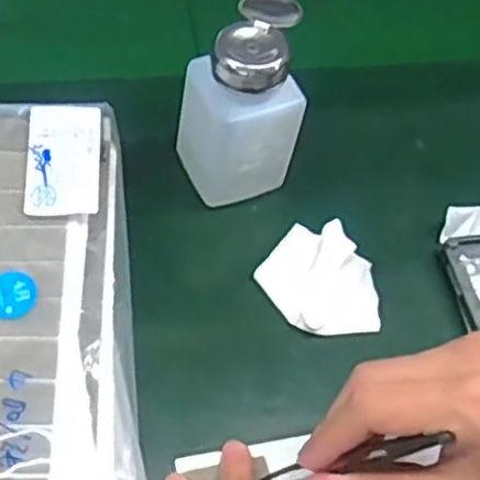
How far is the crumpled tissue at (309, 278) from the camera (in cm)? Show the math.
Endpoints: (253, 278), (372, 278)
Physical size ≈ 6.7 cm
Size in pixels = 372 - 253 = 119 px
Focal length ≈ 750 px
Depth = focal length * physical size / size in pixels = 750 * 6.7 / 119 = 42.2 cm
